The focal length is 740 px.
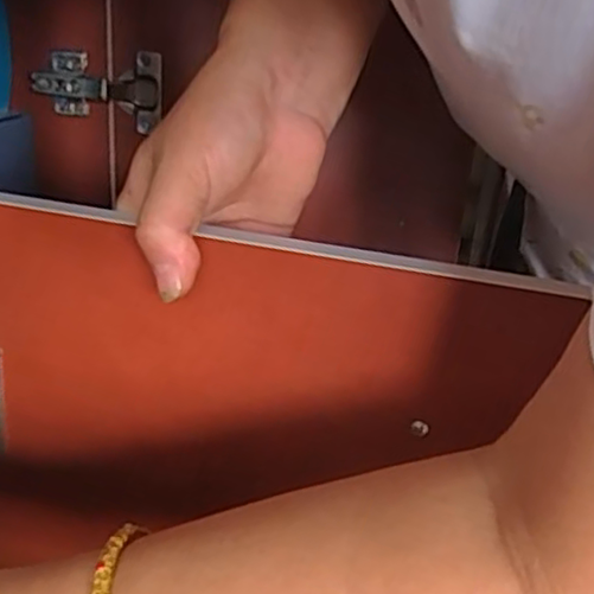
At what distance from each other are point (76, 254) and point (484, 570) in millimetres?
217

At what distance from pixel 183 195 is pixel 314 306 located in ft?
0.214

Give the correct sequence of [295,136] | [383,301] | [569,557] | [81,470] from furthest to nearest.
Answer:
1. [81,470]
2. [295,136]
3. [383,301]
4. [569,557]

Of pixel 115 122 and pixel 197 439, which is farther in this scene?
pixel 115 122

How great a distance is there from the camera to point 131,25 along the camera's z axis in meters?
0.576

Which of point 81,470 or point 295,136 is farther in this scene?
point 81,470

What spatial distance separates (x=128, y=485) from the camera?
342mm

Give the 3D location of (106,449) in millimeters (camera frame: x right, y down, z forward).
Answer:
(-89, 73, 342)

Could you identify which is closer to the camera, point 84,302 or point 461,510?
point 461,510

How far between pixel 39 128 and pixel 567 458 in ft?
1.828

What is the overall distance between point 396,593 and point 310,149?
20.4cm

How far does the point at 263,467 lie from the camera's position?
1.019 ft

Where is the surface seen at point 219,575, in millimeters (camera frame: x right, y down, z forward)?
(-21, 75, 191)

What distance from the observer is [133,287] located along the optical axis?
0.311m

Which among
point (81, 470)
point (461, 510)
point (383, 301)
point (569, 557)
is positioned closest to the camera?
point (569, 557)

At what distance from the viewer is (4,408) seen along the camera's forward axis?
0.360 meters

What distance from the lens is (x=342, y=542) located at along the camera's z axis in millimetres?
184

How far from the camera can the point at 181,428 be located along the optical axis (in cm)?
32.1

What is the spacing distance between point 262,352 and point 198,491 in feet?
0.242

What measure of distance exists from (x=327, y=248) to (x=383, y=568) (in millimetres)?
145

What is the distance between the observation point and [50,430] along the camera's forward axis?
0.352 m

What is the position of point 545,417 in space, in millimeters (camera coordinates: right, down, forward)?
(57, 28, 169)

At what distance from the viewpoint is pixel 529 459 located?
0.565ft
